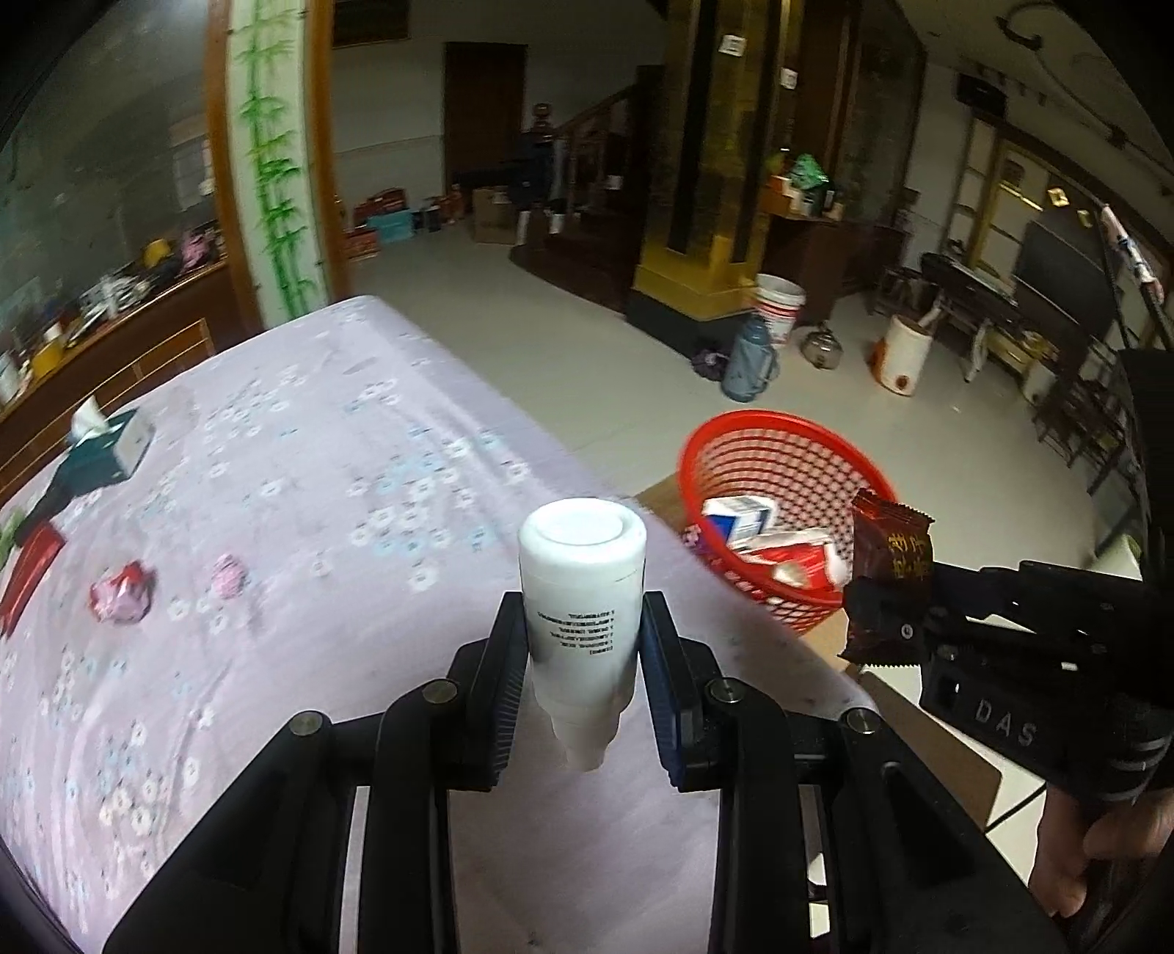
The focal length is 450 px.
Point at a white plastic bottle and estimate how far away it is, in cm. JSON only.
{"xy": [580, 548], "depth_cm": 9.2}
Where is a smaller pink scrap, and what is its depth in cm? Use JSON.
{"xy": [230, 574], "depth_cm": 26.0}
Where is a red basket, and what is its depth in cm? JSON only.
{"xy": [776, 455], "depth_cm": 41.9}
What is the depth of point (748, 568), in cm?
27.8
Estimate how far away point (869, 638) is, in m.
0.147
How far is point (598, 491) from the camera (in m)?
0.351
